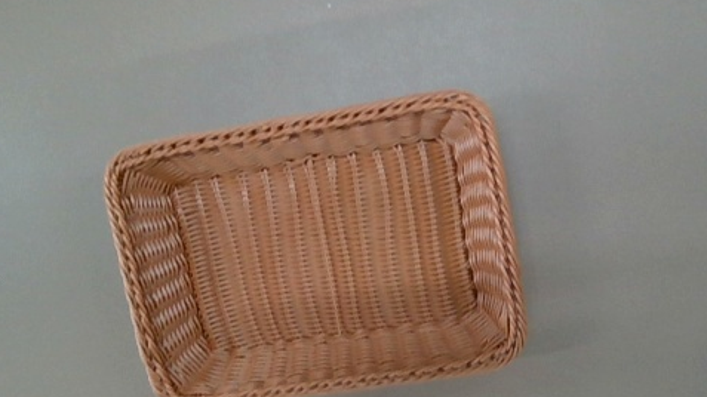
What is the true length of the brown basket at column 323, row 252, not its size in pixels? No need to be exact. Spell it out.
Thirty-five centimetres.

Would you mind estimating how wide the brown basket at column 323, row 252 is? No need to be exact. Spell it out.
Twenty-five centimetres.

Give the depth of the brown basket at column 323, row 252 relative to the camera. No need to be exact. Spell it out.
Fifty-six centimetres.

